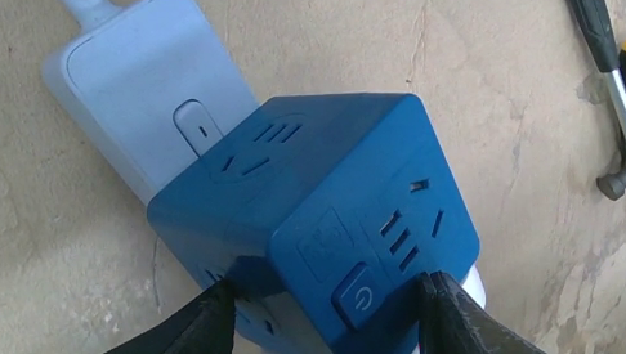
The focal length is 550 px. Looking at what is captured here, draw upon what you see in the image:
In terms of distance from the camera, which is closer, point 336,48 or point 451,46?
point 336,48

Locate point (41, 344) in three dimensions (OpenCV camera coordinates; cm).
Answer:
(-8.5, 5.3, 18.0)

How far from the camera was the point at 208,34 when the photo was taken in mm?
166

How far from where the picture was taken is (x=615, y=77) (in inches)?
12.50

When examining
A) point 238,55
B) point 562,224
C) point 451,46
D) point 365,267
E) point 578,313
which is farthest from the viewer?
point 578,313

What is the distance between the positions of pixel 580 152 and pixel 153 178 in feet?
0.923

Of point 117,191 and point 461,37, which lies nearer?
point 117,191

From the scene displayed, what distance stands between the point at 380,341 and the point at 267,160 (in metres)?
0.054

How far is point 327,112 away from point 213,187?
36 millimetres

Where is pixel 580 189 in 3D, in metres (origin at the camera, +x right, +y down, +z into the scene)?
(0.174, 0.008, 0.345)

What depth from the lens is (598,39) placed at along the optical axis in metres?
0.306

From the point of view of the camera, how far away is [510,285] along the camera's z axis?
31.8 centimetres

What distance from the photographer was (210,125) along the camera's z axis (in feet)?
0.539

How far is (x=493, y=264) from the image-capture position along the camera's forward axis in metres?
0.306

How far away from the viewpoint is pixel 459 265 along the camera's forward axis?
0.504 feet

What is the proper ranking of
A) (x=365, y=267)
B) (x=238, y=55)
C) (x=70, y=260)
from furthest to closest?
(x=238, y=55) > (x=70, y=260) > (x=365, y=267)

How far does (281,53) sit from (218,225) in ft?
0.332

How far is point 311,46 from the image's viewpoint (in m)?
0.218

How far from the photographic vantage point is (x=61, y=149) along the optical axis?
175 millimetres

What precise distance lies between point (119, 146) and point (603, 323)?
381 mm

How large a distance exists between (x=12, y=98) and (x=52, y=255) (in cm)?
4.9

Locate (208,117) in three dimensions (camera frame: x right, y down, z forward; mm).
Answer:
(-30, -17, 164)

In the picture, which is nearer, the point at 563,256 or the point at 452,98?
the point at 452,98
